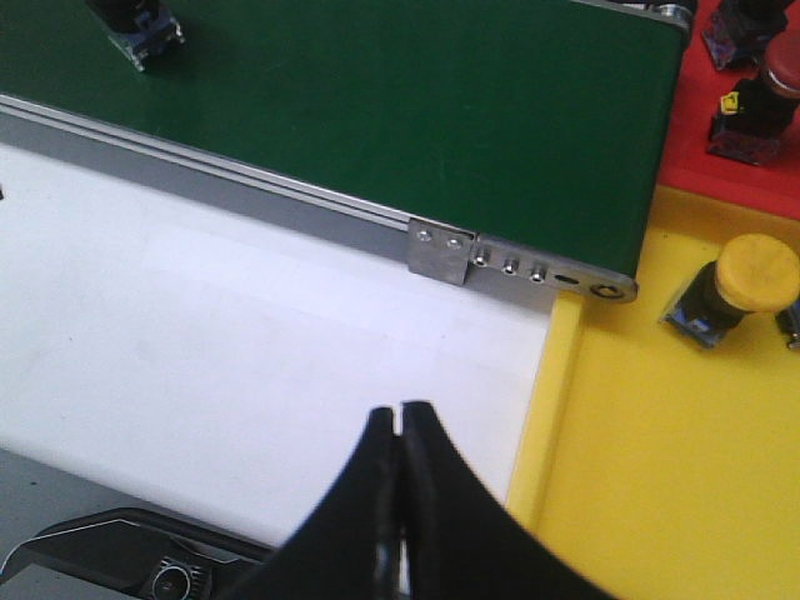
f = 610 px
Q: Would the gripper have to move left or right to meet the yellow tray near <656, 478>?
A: Right
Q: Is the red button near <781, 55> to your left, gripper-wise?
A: No
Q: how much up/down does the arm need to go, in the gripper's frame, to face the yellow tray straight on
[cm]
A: 13.6 centimetres down
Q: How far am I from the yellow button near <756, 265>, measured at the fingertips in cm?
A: Approx. 23.5 centimetres
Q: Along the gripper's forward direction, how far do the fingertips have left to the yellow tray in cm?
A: Approx. 17.0 centimetres
